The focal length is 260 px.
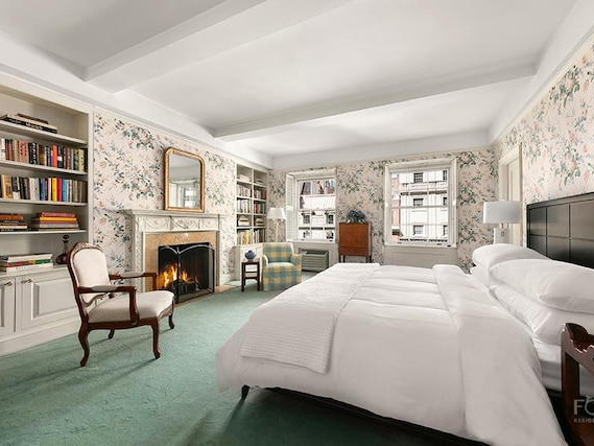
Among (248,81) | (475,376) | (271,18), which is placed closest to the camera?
(475,376)

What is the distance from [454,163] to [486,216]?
2098mm

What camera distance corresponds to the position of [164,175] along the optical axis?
12.6 ft

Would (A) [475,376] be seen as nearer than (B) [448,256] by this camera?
Yes

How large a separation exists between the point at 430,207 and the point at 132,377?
17.0 ft

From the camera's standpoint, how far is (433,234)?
16.5 ft

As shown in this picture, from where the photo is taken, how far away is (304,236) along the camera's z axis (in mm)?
6337

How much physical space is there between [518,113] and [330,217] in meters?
3.77

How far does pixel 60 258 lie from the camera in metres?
2.81

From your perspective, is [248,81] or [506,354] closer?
[506,354]

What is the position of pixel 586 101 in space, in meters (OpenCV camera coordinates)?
(2.11, -0.88, 1.81)

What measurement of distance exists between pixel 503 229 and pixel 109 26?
15.9 feet

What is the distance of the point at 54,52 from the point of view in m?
2.56

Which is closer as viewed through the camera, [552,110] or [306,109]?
[552,110]

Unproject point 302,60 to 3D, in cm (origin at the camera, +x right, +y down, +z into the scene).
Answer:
(6, -157, 249)

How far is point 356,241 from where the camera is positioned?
5224 mm

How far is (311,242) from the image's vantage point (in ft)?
19.6

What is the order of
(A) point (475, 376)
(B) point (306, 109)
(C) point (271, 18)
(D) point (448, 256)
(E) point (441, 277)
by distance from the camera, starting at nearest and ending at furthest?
(A) point (475, 376) < (C) point (271, 18) < (E) point (441, 277) < (B) point (306, 109) < (D) point (448, 256)

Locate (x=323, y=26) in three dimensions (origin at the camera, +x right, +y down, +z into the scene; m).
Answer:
(0.21, -1.56, 2.05)

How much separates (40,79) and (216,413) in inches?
128

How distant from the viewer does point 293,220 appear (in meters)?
6.34

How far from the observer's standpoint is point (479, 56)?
2.37m

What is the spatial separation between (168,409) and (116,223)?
246 cm
